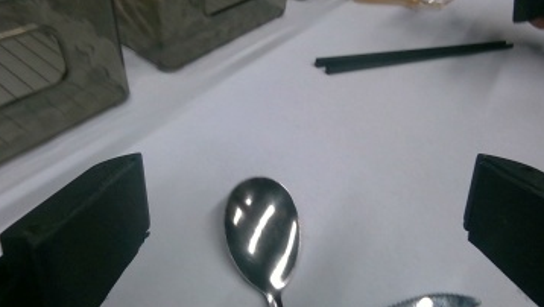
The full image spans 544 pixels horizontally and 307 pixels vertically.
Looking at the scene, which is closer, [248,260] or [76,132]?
[248,260]

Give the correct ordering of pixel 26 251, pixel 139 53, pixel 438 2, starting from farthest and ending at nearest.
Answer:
pixel 438 2, pixel 139 53, pixel 26 251

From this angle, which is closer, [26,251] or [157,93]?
[26,251]

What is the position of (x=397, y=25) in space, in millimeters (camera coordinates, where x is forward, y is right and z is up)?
(340, 132, 135)

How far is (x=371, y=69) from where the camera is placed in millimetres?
275

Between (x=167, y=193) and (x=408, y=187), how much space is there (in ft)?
0.444

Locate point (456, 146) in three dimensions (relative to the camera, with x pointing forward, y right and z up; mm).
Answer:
(225, 127, 5)

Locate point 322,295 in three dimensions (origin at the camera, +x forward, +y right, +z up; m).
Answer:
(0.145, 0.022, -0.062)

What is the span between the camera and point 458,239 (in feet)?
0.575

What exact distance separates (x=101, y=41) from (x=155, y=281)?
122 mm

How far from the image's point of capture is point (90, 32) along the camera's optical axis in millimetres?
160

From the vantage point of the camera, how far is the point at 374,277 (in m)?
0.154

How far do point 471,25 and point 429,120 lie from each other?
21.1 cm

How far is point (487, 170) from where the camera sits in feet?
0.257

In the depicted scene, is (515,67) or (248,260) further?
(515,67)

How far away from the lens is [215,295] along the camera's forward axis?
13.8 centimetres

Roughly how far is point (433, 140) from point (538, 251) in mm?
172

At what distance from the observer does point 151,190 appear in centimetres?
16.7

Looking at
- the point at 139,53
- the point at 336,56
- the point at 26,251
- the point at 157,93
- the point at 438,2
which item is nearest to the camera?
the point at 26,251

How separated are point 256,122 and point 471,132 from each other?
15.9cm

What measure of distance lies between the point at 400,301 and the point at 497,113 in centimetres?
19.5

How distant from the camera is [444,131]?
235mm

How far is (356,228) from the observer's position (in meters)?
0.170
